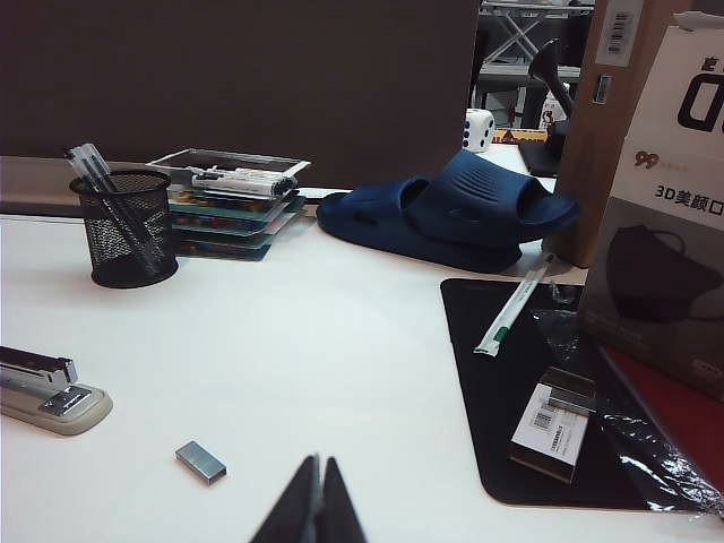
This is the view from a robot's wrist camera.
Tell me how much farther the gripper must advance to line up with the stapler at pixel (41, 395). 17.9 cm.
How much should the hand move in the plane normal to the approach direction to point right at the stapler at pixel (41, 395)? Left 20.9 cm; down 16.5 cm.
